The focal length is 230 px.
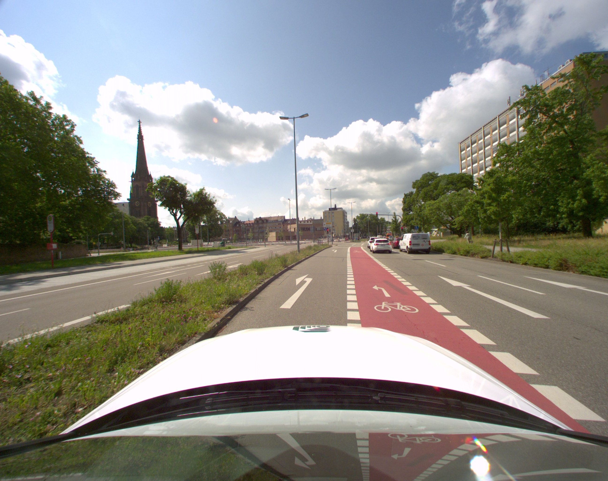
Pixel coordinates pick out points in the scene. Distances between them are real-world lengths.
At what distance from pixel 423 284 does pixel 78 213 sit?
4134 cm

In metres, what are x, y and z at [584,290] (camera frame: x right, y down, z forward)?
(7.50, 1.38, 6.19)

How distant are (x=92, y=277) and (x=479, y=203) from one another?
23023 mm

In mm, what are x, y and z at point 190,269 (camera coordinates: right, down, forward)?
(-7285, 1831, 14096)

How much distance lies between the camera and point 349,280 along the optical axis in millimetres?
8266

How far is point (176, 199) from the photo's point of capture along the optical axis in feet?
110

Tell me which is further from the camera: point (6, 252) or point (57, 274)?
point (6, 252)

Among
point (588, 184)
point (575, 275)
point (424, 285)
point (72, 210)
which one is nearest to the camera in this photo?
point (424, 285)

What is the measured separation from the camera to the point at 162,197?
3175 centimetres

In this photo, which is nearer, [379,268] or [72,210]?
[379,268]

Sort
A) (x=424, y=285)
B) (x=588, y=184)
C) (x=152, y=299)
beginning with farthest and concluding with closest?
(x=588, y=184) > (x=424, y=285) > (x=152, y=299)

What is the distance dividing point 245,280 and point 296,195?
45.0ft

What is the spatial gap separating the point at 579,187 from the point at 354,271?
21.4 m

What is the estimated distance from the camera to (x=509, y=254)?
11878 mm

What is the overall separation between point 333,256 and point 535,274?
11926 millimetres

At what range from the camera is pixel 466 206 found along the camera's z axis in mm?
24818

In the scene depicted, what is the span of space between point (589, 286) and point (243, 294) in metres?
9.91

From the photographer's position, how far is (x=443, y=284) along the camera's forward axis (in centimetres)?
744

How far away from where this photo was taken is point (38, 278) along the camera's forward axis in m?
12.2

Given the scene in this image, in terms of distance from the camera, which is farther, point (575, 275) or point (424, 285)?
point (575, 275)

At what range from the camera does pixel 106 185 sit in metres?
36.4

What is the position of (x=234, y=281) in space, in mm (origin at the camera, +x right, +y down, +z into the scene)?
(-2157, 1222, 6620)

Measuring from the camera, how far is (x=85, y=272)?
47.2 feet
